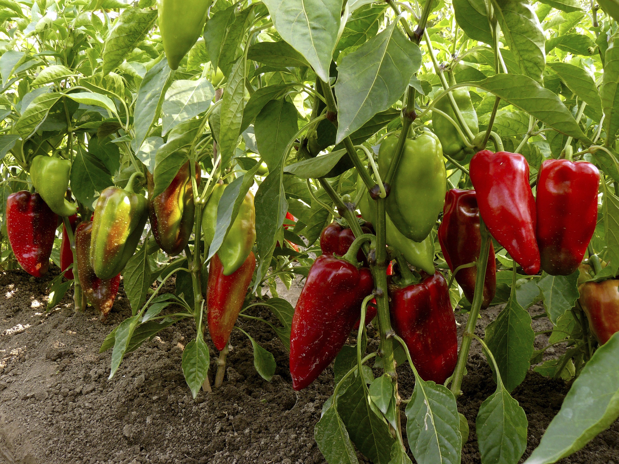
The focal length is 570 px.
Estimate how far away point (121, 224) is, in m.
0.737
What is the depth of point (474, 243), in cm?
58.3
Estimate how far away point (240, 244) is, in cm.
70.0
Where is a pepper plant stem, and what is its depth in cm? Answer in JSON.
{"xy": [473, 311], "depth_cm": 57.3}
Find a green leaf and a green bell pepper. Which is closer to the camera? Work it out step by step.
Green leaf: pixel (374, 78), depth ≈ 42.9 cm
Green bell pepper: pixel (415, 184), depth ≈ 50.8 cm
Comparison: 42.9 < 50.8
Closer to the camera: green leaf
